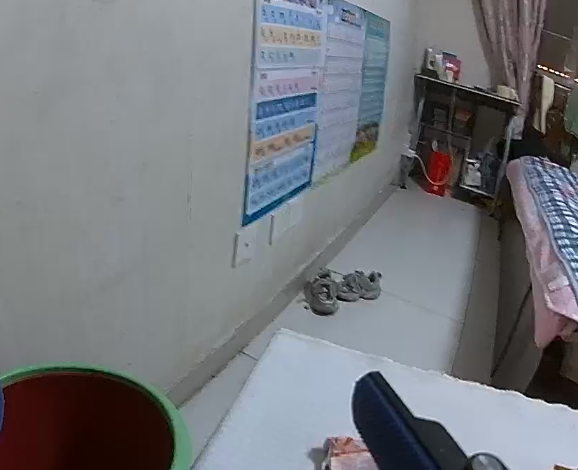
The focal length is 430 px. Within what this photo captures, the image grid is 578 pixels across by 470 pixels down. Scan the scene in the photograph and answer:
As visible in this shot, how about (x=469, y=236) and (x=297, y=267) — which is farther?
(x=469, y=236)

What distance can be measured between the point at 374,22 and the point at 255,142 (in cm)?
93.1

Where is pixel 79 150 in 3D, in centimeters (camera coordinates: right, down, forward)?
(-26.8, -11.5, 50.7)

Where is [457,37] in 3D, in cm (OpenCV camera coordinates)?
(123.4, -132.6, 259.0)

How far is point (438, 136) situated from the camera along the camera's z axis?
2653 mm

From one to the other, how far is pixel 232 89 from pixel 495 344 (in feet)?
3.873

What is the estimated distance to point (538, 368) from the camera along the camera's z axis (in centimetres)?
74.7

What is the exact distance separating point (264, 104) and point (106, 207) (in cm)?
46.8

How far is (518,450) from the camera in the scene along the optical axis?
43.7 cm

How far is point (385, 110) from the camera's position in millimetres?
1957

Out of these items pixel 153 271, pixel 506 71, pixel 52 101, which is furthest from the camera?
pixel 506 71

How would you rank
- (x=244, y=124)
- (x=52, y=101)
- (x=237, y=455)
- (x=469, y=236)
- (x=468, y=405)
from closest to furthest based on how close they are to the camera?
1. (x=237, y=455)
2. (x=52, y=101)
3. (x=468, y=405)
4. (x=244, y=124)
5. (x=469, y=236)

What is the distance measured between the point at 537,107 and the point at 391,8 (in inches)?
56.94

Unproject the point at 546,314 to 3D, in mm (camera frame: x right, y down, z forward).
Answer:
(565, 153, 796)

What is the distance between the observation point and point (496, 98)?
2.332 meters

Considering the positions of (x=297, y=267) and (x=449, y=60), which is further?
(x=449, y=60)

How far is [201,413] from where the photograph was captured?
3.129 feet

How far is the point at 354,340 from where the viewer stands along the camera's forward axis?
51.30 inches

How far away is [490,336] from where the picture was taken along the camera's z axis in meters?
1.412

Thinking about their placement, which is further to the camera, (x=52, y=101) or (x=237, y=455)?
(x=52, y=101)

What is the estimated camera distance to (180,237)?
0.781 metres

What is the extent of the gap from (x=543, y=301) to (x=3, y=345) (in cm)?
103.7

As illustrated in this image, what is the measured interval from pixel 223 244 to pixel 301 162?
1.256 feet
